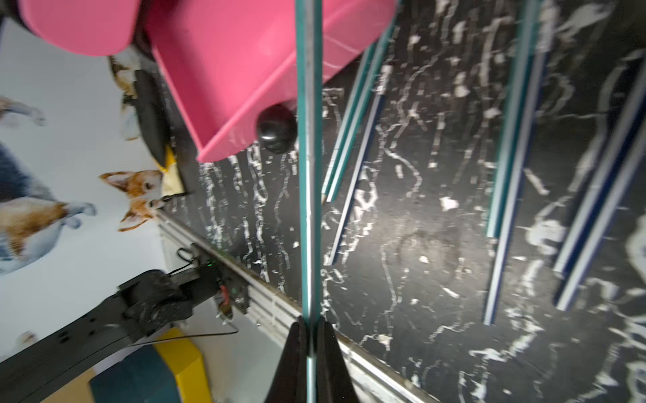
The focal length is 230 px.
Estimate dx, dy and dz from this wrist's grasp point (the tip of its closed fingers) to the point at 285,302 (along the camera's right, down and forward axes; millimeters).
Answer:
(-44, 88, 247)

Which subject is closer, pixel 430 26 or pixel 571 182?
pixel 571 182

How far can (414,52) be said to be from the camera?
163 millimetres

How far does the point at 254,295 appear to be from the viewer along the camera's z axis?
0.395 meters

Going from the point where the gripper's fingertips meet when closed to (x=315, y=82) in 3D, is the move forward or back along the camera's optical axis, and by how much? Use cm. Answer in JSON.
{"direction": "back", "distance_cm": 3.1}

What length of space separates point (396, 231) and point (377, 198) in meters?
0.032

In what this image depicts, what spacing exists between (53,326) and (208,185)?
51.6 centimetres

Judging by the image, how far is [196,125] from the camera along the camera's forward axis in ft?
0.636

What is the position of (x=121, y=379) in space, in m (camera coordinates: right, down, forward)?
(-0.487, 0.414, 0.571)

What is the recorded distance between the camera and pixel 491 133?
147mm

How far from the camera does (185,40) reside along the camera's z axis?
196 mm

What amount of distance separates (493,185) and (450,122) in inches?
1.95

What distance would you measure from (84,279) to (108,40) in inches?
24.57

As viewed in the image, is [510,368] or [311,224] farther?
[510,368]

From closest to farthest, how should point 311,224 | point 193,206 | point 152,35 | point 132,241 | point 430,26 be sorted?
point 311,224
point 430,26
point 152,35
point 193,206
point 132,241

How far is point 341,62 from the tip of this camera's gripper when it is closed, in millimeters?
138

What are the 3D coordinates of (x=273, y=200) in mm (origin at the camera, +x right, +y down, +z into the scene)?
(-54, -4, 302)

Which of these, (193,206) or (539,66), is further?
(193,206)

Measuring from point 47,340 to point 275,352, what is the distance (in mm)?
303

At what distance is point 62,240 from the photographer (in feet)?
1.642

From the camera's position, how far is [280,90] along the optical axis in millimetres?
131

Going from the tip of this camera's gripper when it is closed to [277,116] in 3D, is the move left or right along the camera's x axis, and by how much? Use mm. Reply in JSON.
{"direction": "left", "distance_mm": 24}

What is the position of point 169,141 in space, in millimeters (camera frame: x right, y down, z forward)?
(-292, -119, 457)

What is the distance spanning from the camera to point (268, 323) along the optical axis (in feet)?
1.269

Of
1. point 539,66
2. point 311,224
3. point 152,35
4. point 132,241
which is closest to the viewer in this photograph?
point 311,224

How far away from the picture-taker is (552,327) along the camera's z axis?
0.494ft

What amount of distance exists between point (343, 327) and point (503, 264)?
183 millimetres
